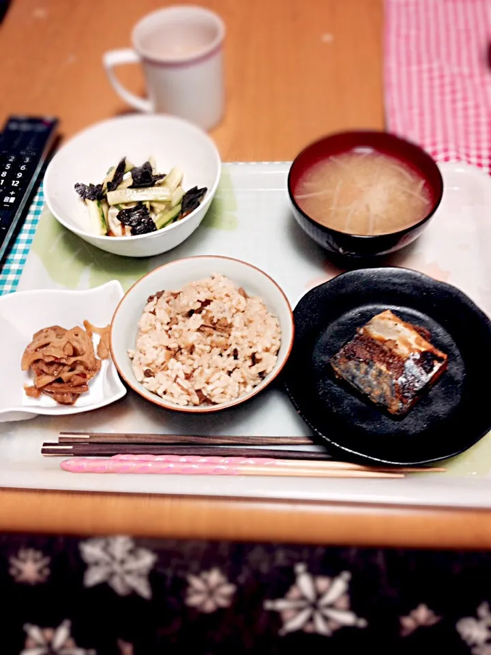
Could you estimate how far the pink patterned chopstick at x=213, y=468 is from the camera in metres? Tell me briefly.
0.486 m from the camera.
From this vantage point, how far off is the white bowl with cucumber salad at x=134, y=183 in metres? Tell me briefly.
Close to 0.591 m.
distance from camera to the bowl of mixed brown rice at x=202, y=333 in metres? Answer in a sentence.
Its depth is about 0.528 m.
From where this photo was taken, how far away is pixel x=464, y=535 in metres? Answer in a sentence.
I'd estimate 0.463 m.
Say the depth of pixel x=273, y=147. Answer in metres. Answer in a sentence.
The depth is 0.736 m.
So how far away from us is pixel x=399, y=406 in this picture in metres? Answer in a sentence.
The camera is 0.494 m from pixel x=399, y=406.
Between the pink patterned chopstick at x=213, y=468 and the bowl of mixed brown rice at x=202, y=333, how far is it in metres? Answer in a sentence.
I get 0.092 m.
